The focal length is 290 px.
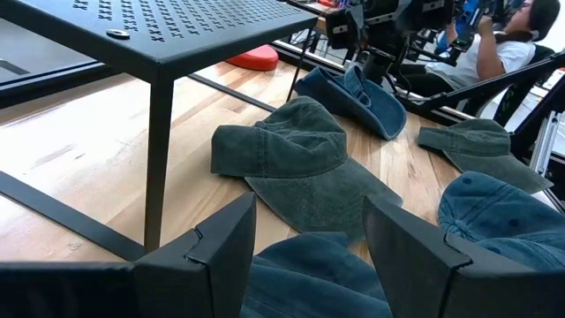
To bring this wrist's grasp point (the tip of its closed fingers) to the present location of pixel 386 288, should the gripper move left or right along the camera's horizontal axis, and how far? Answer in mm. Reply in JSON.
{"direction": "right", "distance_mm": 21}

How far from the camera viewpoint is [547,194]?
1.653 ft

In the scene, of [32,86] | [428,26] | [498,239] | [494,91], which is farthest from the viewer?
[494,91]

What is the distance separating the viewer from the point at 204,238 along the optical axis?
0.225 feet

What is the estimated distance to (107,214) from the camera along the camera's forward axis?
227mm

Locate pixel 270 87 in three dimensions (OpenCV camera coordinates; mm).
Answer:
(-26, -143, 555)

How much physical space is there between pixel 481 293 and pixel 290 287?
0.17m

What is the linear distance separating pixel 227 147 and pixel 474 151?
0.47 meters

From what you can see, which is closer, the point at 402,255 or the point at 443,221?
the point at 402,255

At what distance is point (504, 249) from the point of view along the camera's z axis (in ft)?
0.86

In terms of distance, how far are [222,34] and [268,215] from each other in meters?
0.16

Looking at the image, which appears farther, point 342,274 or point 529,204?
point 529,204

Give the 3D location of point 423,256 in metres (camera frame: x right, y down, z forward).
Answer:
(0.033, 0.023, 0.068)

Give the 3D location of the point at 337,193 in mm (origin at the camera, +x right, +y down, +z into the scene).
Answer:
(53, 32, 283)

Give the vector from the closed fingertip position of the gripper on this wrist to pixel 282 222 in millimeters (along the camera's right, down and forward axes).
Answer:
(-12, 39, 163)

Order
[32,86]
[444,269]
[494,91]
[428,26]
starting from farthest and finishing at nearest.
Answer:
[494,91], [428,26], [32,86], [444,269]

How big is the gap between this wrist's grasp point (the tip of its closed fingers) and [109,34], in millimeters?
119

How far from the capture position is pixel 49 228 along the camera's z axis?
20.4 centimetres

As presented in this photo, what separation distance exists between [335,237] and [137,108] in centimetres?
28.5

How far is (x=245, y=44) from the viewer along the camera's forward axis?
0.641 feet

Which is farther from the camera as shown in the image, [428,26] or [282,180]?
[428,26]

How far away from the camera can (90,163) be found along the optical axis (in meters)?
0.26

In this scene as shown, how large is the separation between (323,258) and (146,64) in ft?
0.59

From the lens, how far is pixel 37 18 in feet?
0.42

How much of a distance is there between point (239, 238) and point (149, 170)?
10.7 centimetres

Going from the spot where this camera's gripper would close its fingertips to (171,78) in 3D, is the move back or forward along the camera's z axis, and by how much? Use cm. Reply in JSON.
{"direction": "forward", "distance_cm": 2.8}

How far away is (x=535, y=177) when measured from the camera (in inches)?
19.62
